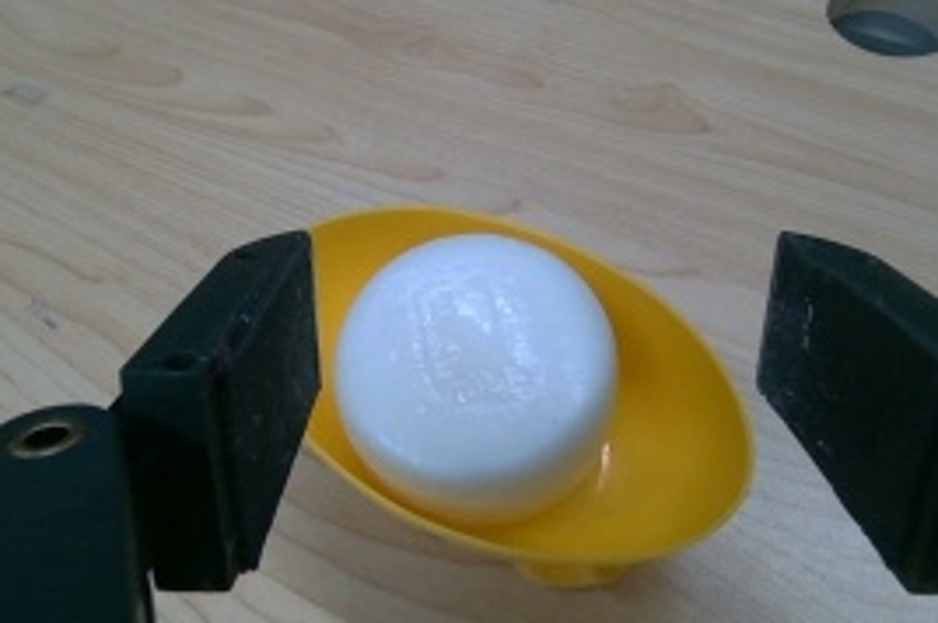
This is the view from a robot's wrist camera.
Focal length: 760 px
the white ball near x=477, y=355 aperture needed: 61 mm
